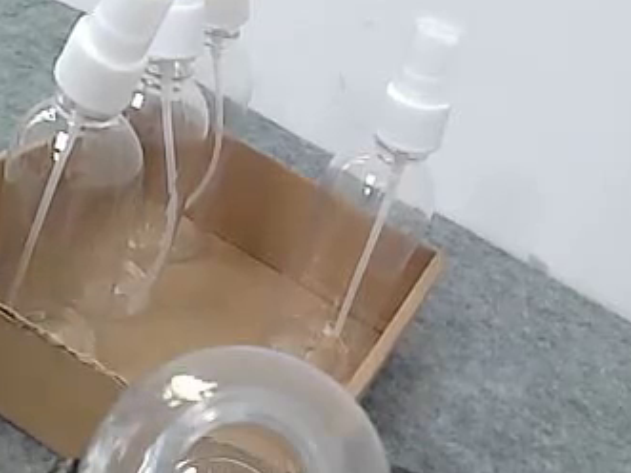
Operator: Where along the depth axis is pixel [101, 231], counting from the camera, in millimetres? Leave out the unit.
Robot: 307
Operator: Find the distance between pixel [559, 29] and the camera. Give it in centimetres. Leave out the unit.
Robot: 45.9
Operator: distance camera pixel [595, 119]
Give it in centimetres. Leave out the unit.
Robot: 46.9
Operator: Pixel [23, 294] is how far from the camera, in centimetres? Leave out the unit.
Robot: 31.0
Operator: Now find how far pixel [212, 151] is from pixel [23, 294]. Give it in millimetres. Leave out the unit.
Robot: 108
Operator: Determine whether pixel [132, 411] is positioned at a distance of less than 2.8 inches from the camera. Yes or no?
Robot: no
